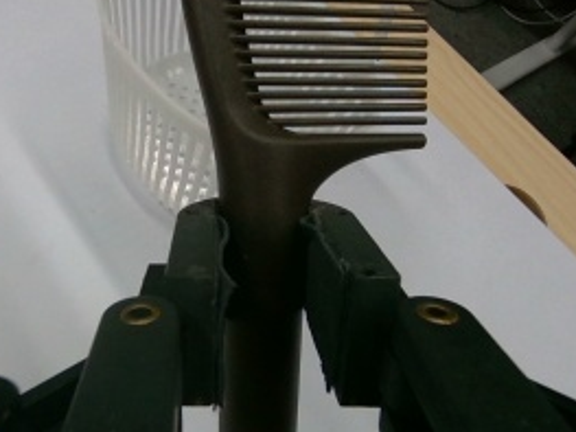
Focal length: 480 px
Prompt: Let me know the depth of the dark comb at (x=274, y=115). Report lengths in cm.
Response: Close to 9.4 cm.

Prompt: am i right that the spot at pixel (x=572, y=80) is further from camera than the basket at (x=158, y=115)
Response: yes

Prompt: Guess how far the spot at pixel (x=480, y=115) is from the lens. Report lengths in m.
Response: Maybe 0.398 m.

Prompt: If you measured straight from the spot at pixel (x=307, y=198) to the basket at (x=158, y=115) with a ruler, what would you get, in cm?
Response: Roughly 11.5 cm.

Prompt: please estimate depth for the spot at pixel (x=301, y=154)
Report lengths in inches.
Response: Approximately 3.6 in.

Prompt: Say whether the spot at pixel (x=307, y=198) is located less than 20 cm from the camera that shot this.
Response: yes

